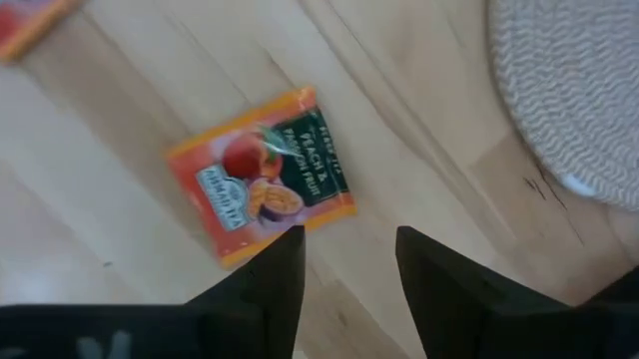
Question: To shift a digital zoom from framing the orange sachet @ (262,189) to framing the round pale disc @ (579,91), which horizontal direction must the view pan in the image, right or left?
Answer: right

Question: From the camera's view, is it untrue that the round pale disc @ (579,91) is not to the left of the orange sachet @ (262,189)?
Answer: no

